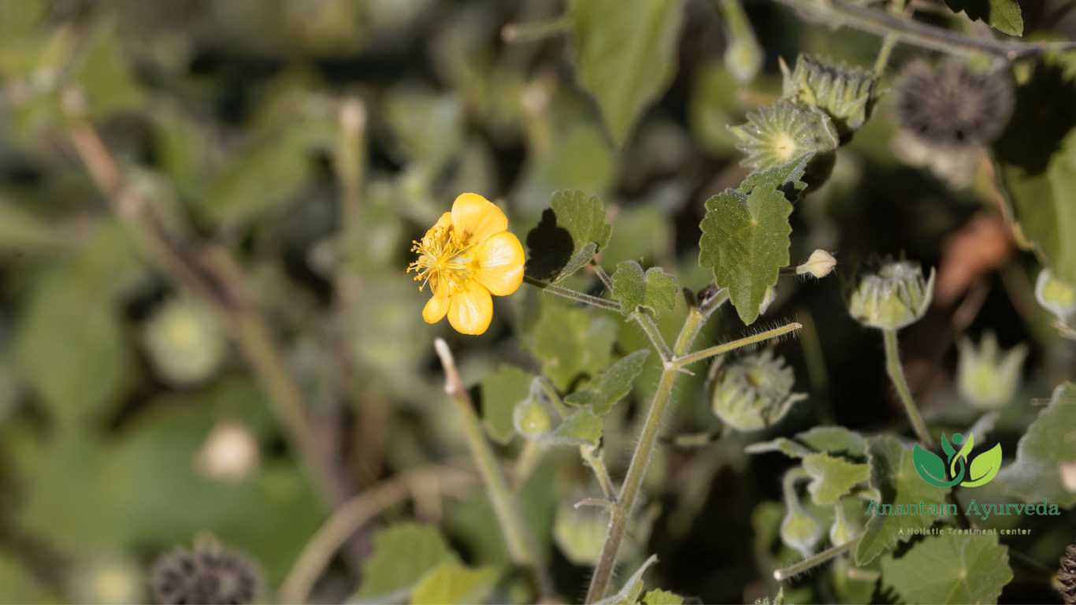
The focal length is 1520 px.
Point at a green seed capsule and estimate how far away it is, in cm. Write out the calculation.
Location: (788, 138)
Edge pixels: (729, 131), (838, 143)
Size in the image = √((838 - 729)² + (143 - 131)²) = 110 px
Physical size ≈ 1.7 cm
Depth = focal length · physical size / size in the image = 1520 · 1.7 / 110 = 23.5 cm
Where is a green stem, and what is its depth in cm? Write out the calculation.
Location: (632, 484)
Edge pixels: (593, 601), (670, 369)
Size in the image = √((670 - 593)² + (601 - 369)²) = 244 px
Physical size ≈ 3.9 cm
Depth = focal length · physical size / size in the image = 1520 · 3.9 / 244 = 24.3 cm
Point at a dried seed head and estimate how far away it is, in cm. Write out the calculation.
Location: (952, 103)
Edge pixels: (896, 99), (1011, 108)
Size in the image = √((1011 - 896)² + (108 - 99)²) = 115 px
Physical size ≈ 2.3 cm
Depth = focal length · physical size / size in the image = 1520 · 2.3 / 115 = 30.4 cm
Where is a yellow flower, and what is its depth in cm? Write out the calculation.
Location: (467, 264)
Edge pixels: (454, 328), (481, 196)
Size in the image = √((481 - 454)² + (328 - 196)²) = 135 px
Physical size ≈ 2.1 cm
Depth = focal length · physical size / size in the image = 1520 · 2.1 / 135 = 23.6 cm
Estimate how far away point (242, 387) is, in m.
0.445
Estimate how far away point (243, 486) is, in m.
0.430
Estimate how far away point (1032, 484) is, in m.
0.258
